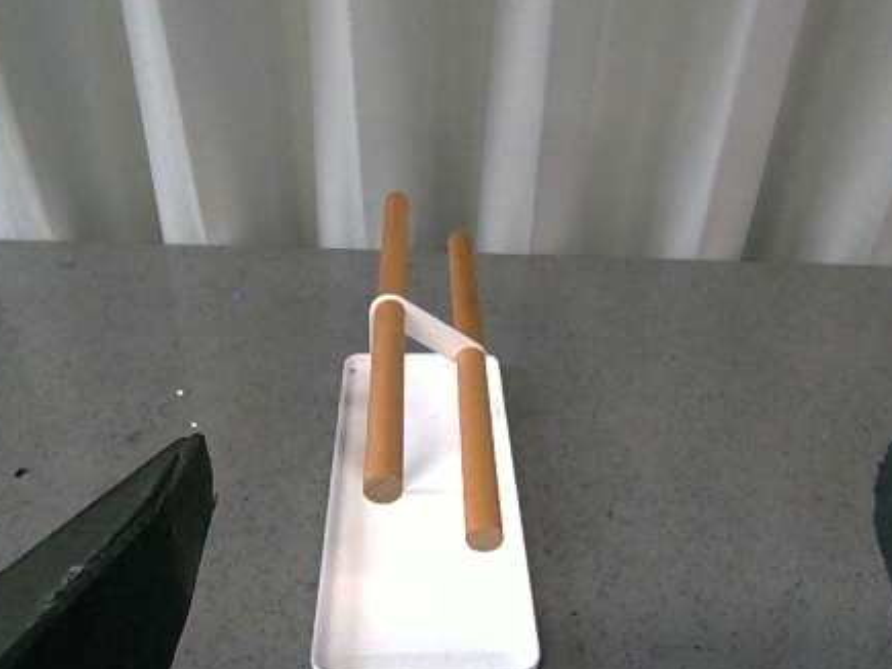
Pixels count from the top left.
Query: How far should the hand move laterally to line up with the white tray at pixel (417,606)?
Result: left 0.030 metres
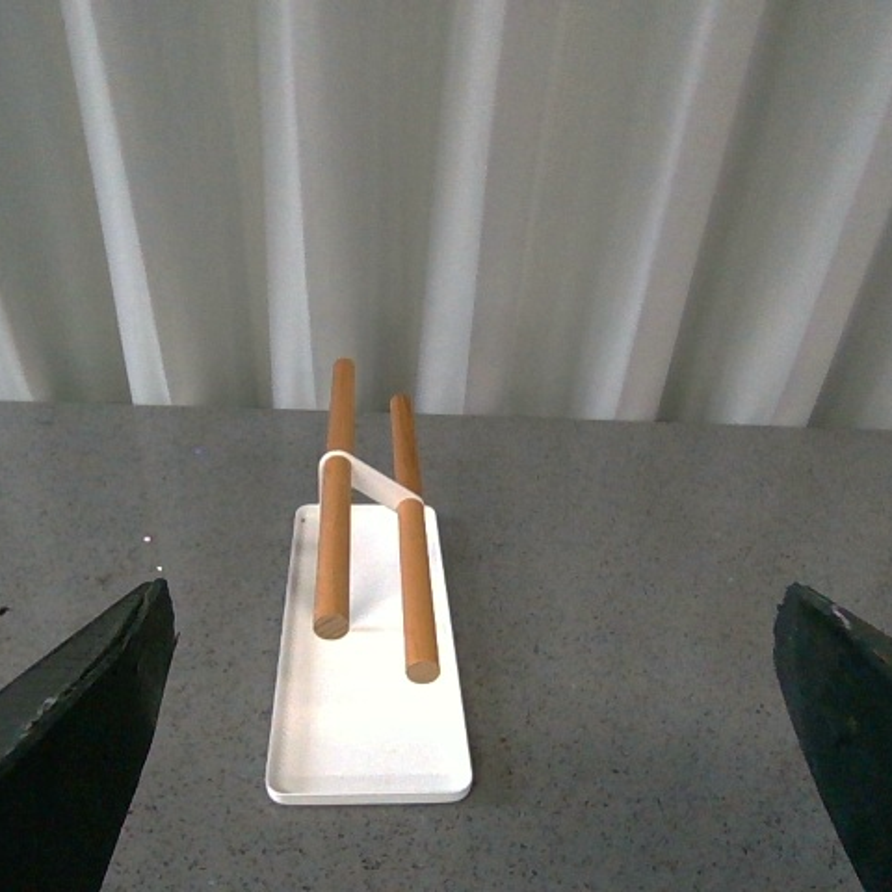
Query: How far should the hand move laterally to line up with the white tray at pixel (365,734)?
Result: left 0.027 metres
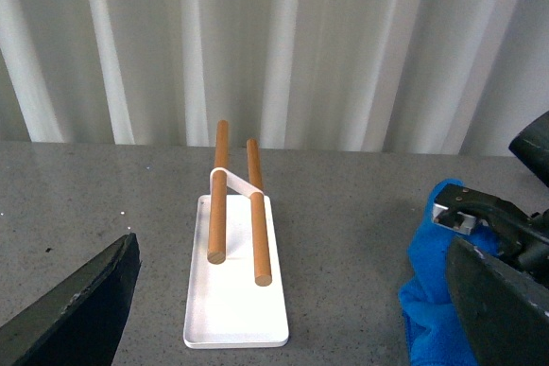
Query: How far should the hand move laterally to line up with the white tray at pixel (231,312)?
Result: left 0.032 metres
